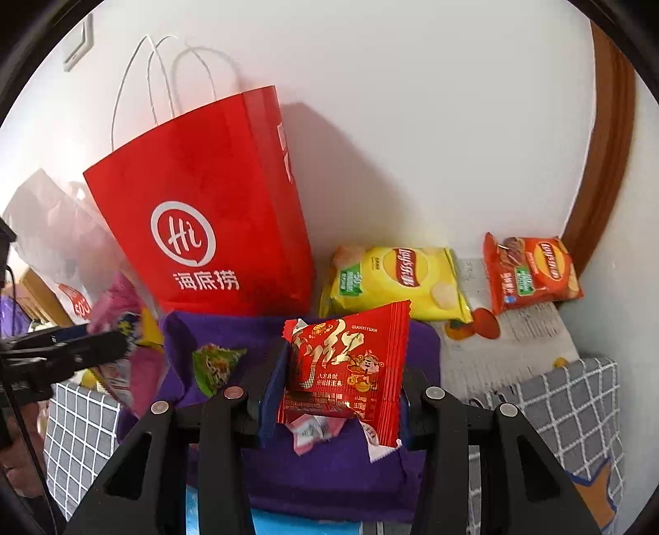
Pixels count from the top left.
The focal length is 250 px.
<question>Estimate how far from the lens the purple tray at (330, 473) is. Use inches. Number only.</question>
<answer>7.3</answer>
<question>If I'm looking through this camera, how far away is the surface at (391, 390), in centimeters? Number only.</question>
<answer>8.0</answer>
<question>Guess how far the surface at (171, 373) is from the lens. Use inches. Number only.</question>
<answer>10.5</answer>
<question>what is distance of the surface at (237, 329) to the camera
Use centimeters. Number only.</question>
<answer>30.0</answer>
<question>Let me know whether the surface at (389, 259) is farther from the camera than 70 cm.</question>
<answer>No.</answer>
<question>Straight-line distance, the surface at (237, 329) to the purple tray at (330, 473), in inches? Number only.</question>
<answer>7.9</answer>
